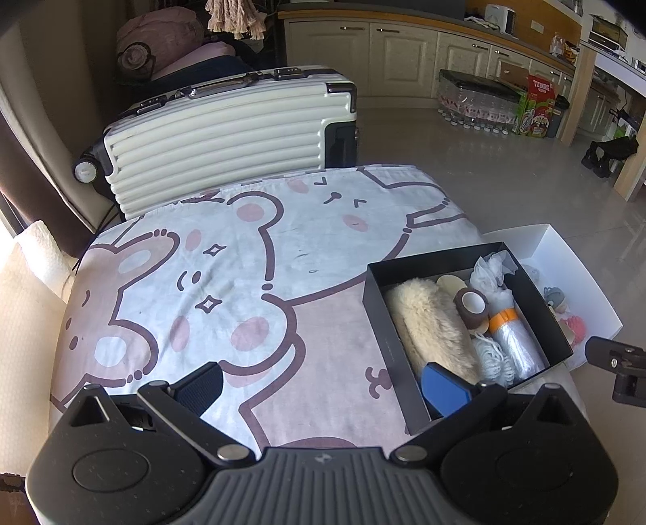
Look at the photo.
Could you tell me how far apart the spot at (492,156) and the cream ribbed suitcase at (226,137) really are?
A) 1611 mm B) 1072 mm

B

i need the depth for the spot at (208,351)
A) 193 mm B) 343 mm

B

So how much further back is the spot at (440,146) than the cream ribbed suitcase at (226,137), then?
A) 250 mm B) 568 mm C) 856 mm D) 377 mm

B

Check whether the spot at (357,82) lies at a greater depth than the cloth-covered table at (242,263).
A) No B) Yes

B

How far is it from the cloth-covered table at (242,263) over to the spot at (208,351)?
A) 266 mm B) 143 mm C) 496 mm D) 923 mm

B

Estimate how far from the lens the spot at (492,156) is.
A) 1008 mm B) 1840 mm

A

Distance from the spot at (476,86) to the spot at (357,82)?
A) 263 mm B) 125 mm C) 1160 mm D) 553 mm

D

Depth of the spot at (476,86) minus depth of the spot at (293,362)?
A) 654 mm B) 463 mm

A

